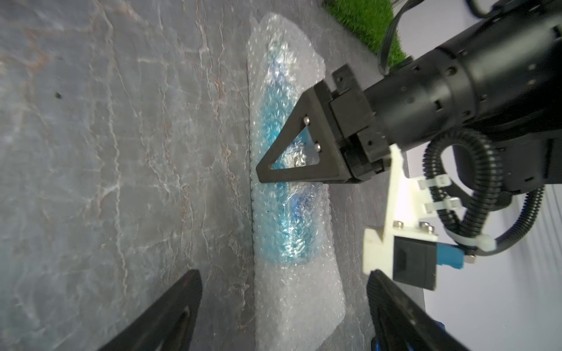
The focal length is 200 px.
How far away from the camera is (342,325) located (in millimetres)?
276

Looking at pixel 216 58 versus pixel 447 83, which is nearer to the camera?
pixel 447 83

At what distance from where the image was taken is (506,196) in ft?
0.465

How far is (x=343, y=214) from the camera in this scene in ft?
1.048

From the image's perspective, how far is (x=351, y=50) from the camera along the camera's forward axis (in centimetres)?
43.1

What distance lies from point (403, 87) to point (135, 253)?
8.43 inches

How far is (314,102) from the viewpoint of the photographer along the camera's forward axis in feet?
0.442

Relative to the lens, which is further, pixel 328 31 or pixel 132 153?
pixel 328 31

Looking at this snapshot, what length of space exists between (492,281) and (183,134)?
0.635 meters

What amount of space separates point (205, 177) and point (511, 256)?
0.604 metres

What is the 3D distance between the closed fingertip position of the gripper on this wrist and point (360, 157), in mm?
87

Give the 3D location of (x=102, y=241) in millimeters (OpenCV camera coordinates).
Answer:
(-121, 44, 133)

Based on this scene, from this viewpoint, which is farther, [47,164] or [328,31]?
[328,31]

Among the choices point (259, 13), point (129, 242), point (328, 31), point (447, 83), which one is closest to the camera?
point (447, 83)

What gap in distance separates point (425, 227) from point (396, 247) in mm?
25

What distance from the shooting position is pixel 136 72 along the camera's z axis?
161 mm

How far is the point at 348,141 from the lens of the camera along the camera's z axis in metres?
0.129

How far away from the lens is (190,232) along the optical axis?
0.169 metres

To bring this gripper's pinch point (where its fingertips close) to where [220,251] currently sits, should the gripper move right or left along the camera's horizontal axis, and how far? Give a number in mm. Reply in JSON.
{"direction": "left", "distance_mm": 57}

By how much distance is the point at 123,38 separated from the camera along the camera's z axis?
15.9 cm

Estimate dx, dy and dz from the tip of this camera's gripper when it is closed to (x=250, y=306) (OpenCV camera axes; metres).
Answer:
(-0.031, 0.073, 0.099)

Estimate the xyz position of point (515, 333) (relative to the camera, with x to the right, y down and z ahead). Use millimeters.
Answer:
(459, 295, 385)

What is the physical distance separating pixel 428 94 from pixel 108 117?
21.9 cm

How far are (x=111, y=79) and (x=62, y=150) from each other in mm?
58

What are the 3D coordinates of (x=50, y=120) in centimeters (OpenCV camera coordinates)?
(-14.8, -3.1, 12.6)

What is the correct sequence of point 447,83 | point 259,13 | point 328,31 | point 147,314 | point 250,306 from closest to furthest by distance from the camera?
point 147,314, point 447,83, point 250,306, point 259,13, point 328,31

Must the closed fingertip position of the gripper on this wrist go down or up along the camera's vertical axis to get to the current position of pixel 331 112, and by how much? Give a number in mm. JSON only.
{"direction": "up", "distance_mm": 88}
